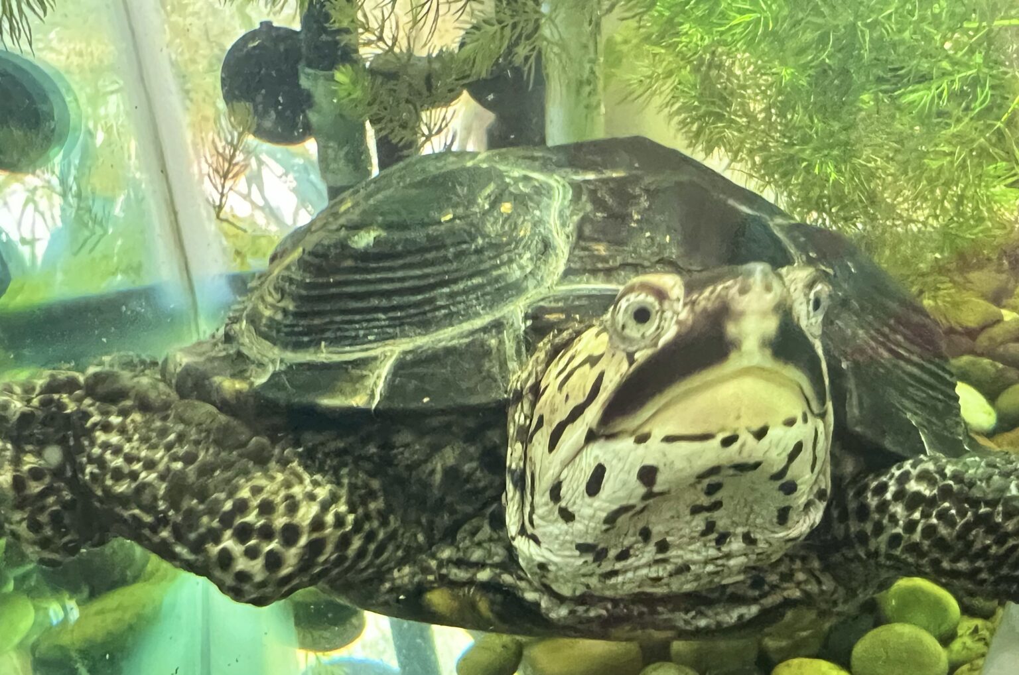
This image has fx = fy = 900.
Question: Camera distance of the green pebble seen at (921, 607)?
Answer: 21.2 cm

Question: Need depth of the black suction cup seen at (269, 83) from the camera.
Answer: 23.1 cm

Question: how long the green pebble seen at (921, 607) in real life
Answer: 1.9 cm

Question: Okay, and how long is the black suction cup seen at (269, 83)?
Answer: 3.0 cm

